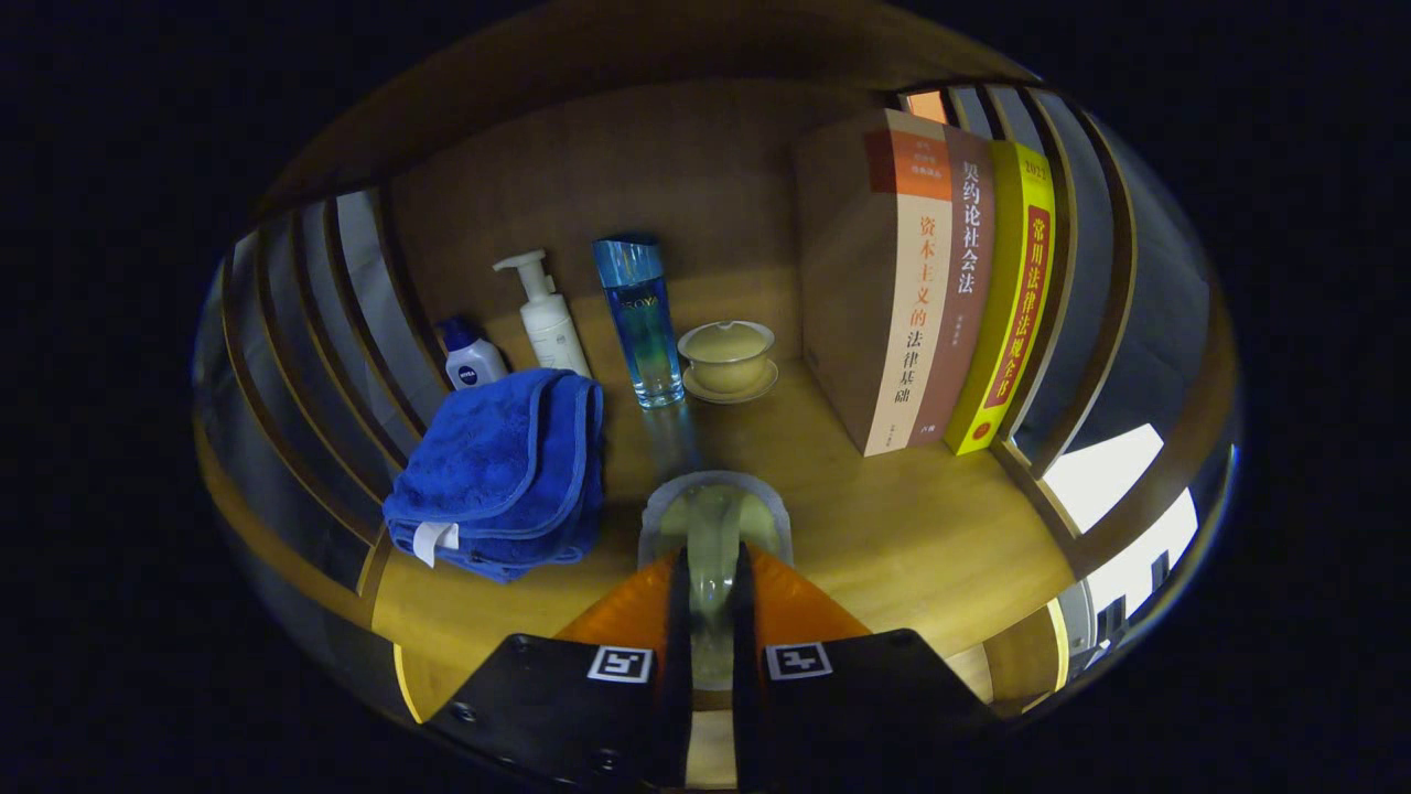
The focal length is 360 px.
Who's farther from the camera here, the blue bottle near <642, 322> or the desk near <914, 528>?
the blue bottle
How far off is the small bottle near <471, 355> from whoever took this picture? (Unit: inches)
12.5 in
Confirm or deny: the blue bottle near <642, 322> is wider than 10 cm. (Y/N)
N
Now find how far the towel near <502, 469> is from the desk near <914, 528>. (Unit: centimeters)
27.7 cm
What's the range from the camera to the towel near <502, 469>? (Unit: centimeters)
20.1 cm
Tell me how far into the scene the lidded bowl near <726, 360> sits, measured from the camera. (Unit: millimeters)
305 mm
